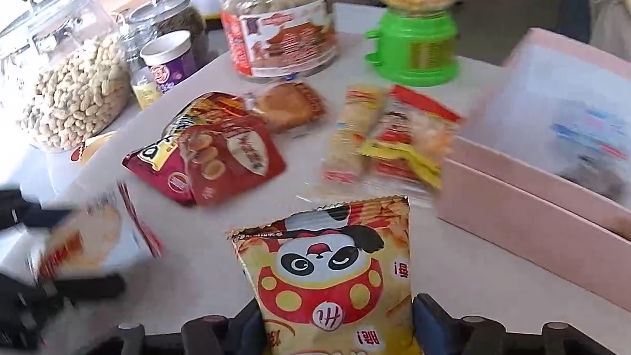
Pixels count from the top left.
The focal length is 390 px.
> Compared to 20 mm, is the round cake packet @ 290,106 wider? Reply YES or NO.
YES
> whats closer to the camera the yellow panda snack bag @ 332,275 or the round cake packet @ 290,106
the yellow panda snack bag
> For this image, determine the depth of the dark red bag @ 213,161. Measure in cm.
approximately 27.2 cm
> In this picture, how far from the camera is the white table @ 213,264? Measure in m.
approximately 0.235 m
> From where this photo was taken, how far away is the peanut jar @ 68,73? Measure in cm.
approximately 55.5 cm
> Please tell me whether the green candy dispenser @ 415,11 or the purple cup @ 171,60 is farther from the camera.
the purple cup
